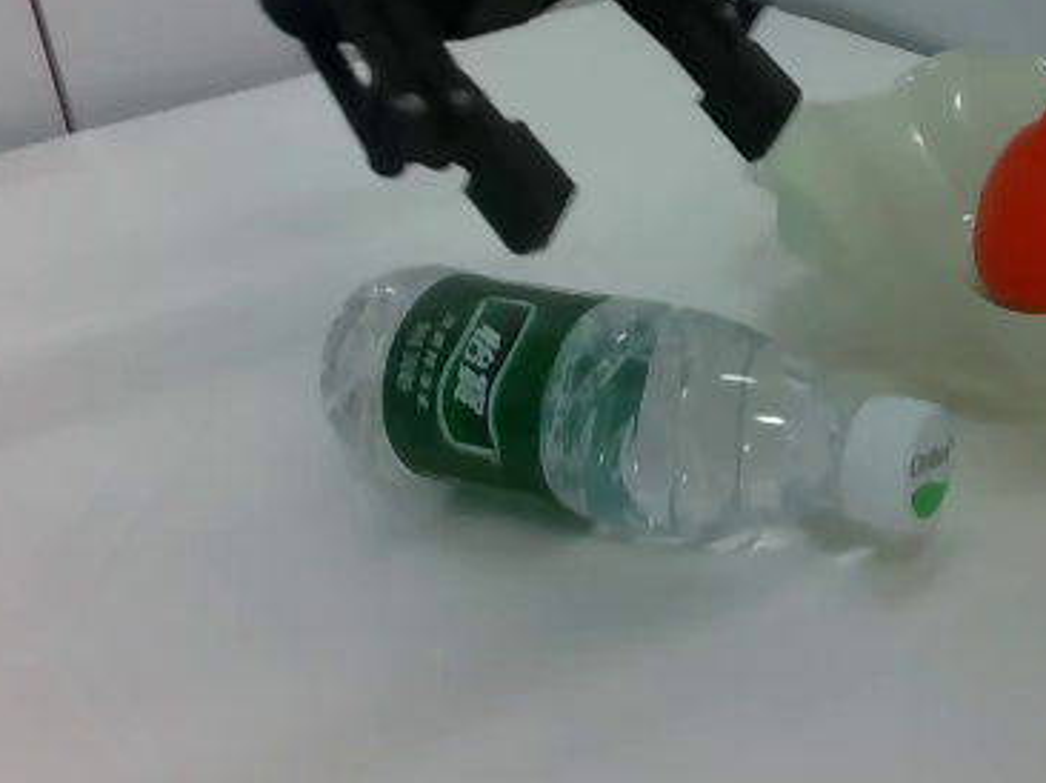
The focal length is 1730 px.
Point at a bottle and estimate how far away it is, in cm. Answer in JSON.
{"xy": [658, 421], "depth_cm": 43.4}
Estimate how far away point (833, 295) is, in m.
0.59
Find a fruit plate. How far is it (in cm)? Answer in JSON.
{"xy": [873, 178], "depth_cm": 59.7}
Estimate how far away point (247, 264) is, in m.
0.68
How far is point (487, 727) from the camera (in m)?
0.40
